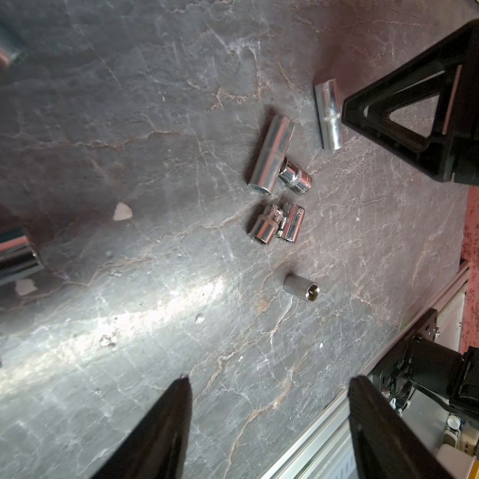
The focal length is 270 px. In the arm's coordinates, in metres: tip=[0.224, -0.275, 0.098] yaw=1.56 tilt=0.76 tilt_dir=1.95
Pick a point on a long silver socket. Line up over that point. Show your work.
Long silver socket: at (274, 148)
Going straight down, the gripper lands at: (171, 305)
Error right in the picture ≈ 0.069 m
Error up in the picture ≈ 0.086 m
Picture right, in the arm's axes = (cos(yaw), sin(yaw)) = (cos(1.56), sin(1.56)) = (0.011, 1.000)
Picture up, in the arm's axes = (-sin(yaw), cos(yaw)) = (-1.000, 0.011)
Move = error right · picture right + error up · picture up = 0.069 · (0.011, 1.000) + 0.086 · (-1.000, 0.011) = (-0.085, 0.070) m
New position = tip + move = (0.224, -0.275) + (-0.085, 0.070) = (0.139, -0.205) m
Distance to move = √((-0.085)² + 0.070²) = 0.110 m
Lined up already (within 0.02 m)? 0.110 ≥ 0.02, so no
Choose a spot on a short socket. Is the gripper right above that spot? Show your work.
Short socket: at (266, 226)
Going straight down, the gripper lands at: (171, 305)
Error right in the picture ≈ 0.063 m
Error up in the picture ≈ 0.039 m
Picture right, in the arm's axes = (cos(yaw), sin(yaw)) = (cos(1.56), sin(1.56)) = (0.011, 1.000)
Picture up, in the arm's axes = (-sin(yaw), cos(yaw)) = (-1.000, 0.011)
Move = error right · picture right + error up · picture up = 0.063 · (0.011, 1.000) + 0.039 · (-1.000, 0.011) = (-0.038, 0.063) m
New position = tip + move = (0.224, -0.275) + (-0.038, 0.063) = (0.186, -0.212) m
Distance to move = √((-0.038)² + 0.063²) = 0.074 m
Lined up (within 0.02 m)? 0.074 ≥ 0.02, so no
